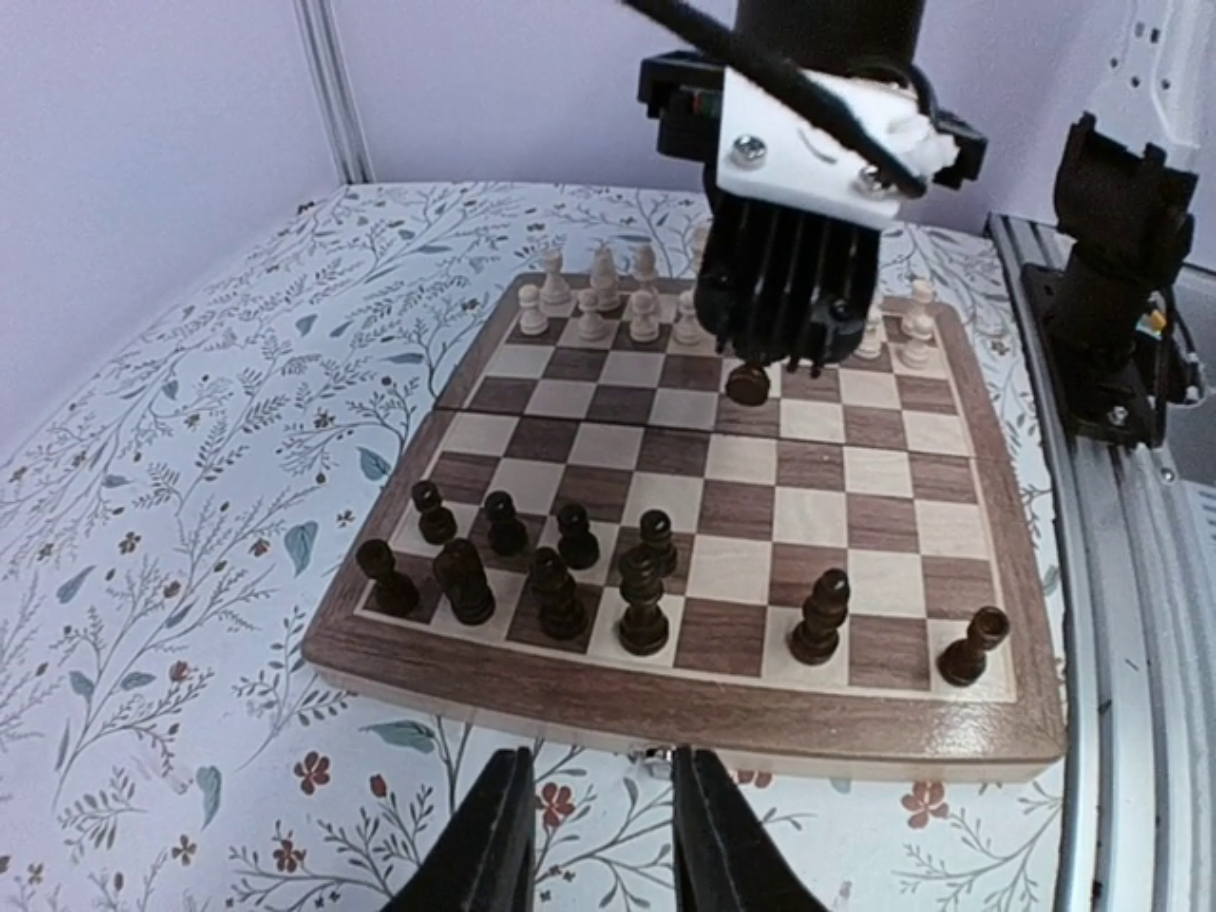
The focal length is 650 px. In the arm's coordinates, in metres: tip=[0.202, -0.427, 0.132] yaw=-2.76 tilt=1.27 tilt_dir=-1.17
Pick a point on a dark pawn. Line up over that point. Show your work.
Dark pawn: at (394, 593)
Where the gripper would land: (633, 886)
Gap right in the picture ≈ -0.086 m
Gap up in the picture ≈ 0.099 m
Picture right, in the arm's axes = (cos(yaw), sin(yaw)) = (cos(-2.76), sin(-2.76)) = (-0.928, -0.372)
Picture up, in the arm's axes = (-sin(yaw), cos(yaw)) = (0.372, -0.928)
Move = gap right × picture right + gap up × picture up = -0.086 × (-0.928, -0.372) + 0.099 × (0.372, -0.928) = (0.117, -0.060) m
Goal = tip + move = (0.202, -0.427) + (0.117, -0.060) = (0.319, -0.487) m
Length of the move = √(0.117² + (-0.060)²) = 0.131 m
Lined up to begin with (within 0.02 m)? 0.131 ≥ 0.02, so no
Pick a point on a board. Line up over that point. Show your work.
Board: at (871, 470)
Where the gripper would land: (633, 886)
Gap right in the picture ≈ 0.111 m
Gap up in the picture ≈ 0.155 m
Picture right, in the arm's axes = (cos(yaw), sin(yaw)) = (cos(-2.76), sin(-2.76)) = (-0.928, -0.372)
Picture up, in the arm's axes = (-sin(yaw), cos(yaw)) = (0.372, -0.928)
Move = gap right × picture right + gap up × picture up = 0.111 × (-0.928, -0.372) + 0.155 × (0.372, -0.928) = (-0.045, -0.185) m
Goal = tip + move = (0.202, -0.427) + (-0.045, -0.185) = (0.157, -0.612) m
Length of the move = √((-0.045)² + (-0.185)²) = 0.190 m
Lined up to begin with (within 0.02 m)? 0.190 ≥ 0.02, so no
